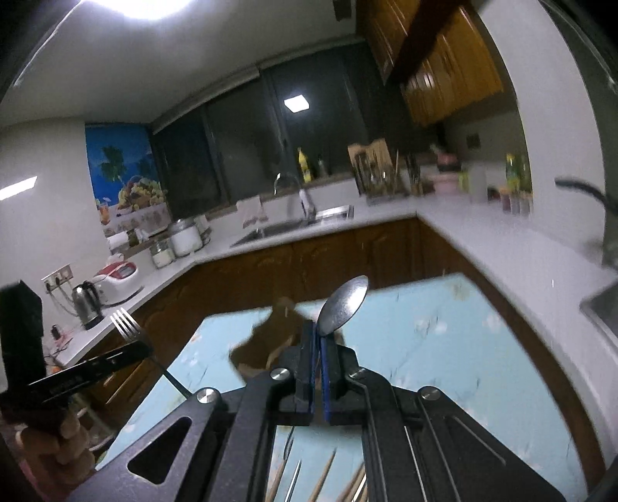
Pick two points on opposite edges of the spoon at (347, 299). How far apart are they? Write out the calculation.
Real span ≈ 3.5 cm
Opposite edges: (317, 330), (368, 279)
Span in the image = √((368 − 317)² + (330 − 279)²) = 72 px
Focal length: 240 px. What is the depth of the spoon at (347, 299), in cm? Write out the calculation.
Distance = focal length × real span / span in the image = 240 × 3.5 / 72 = 11.7 cm
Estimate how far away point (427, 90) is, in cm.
96.4
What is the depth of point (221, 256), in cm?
144.6
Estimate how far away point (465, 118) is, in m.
1.084
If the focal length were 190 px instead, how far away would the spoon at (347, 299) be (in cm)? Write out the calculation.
Distance = focal length × real span / span in the image = 190 × 3.5 / 72 = 9.2 cm
